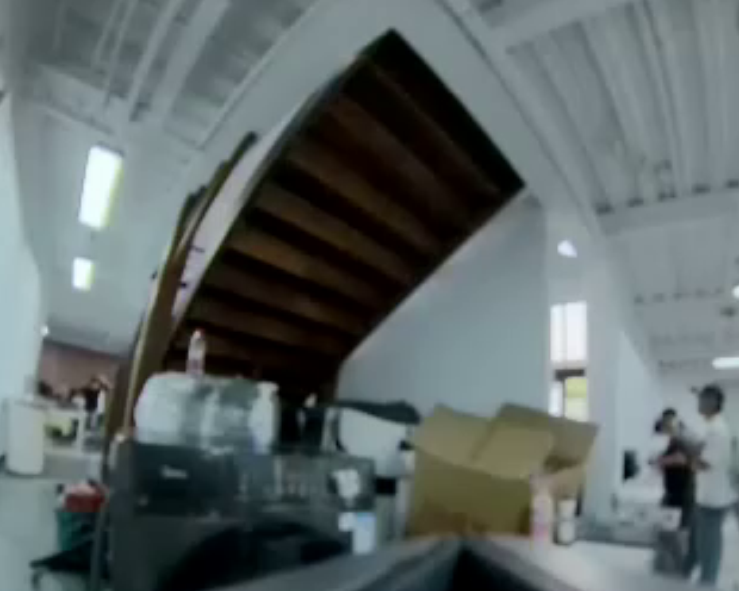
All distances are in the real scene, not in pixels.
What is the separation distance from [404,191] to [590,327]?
5.460 feet

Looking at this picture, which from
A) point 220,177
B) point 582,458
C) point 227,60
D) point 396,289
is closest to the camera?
point 582,458

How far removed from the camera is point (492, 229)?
229.8 centimetres

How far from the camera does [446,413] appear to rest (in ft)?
4.713

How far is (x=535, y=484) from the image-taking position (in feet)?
3.149

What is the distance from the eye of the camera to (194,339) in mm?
1708

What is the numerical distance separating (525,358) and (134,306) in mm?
4526

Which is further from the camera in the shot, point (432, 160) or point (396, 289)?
point (396, 289)

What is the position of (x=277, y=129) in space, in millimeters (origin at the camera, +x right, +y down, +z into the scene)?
(-476, -833, 1812)

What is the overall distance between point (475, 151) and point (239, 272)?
1.501 metres

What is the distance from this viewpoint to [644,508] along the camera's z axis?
1.534 meters

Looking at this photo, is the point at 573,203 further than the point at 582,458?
Yes

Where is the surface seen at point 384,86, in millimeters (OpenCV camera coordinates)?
(38, -949, 1578)

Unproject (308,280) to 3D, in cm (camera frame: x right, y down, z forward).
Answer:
(-36.5, -9.5, 221.6)

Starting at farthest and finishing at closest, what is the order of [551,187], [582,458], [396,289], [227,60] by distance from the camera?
[396,289] → [551,187] → [227,60] → [582,458]

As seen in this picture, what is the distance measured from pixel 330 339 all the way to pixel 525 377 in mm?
1484

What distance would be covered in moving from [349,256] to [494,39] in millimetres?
1404

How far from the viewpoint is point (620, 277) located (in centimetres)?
278.9

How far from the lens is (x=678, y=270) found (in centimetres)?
269.7

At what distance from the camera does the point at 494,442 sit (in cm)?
118.0

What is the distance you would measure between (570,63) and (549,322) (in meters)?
1.343

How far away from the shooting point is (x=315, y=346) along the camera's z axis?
263.7 centimetres

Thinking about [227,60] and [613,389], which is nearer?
[227,60]
